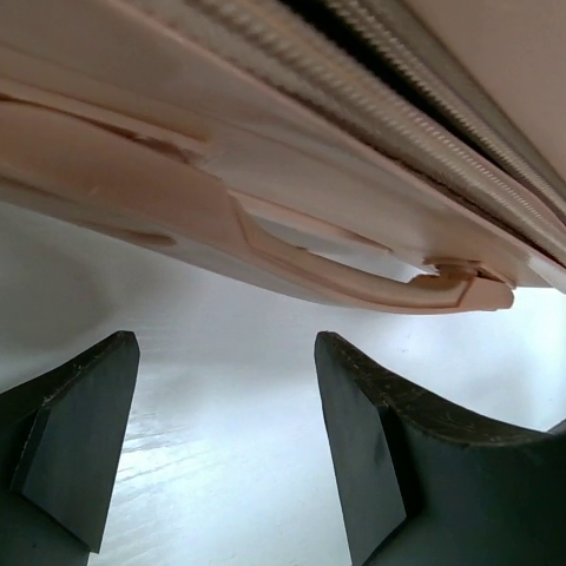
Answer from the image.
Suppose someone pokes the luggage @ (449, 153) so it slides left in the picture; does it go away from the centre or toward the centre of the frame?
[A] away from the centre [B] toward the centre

B

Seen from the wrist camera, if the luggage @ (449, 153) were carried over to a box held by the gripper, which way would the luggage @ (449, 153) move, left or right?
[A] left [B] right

A

